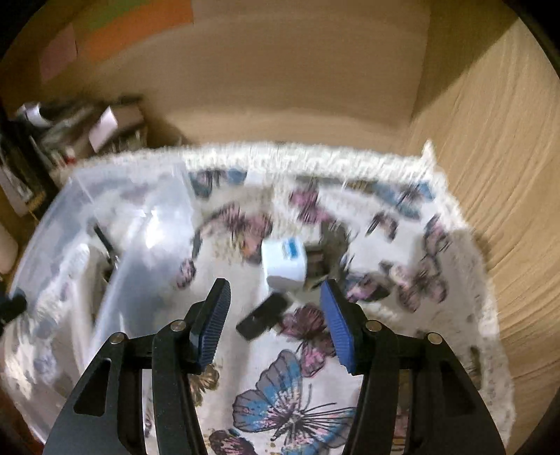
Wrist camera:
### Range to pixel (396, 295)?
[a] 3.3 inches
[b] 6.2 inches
[b] 6.2 inches

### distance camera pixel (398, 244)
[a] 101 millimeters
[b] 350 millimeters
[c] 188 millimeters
[c] 188 millimeters

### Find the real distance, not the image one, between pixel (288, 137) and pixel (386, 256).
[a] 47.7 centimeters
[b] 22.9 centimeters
[b] 22.9 centimeters

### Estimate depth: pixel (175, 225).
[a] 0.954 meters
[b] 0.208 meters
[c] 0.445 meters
[b] 0.208 meters

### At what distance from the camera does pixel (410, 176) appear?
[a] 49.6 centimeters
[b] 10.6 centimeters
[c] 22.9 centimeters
[c] 22.9 centimeters

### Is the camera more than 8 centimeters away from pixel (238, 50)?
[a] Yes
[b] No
[a] Yes

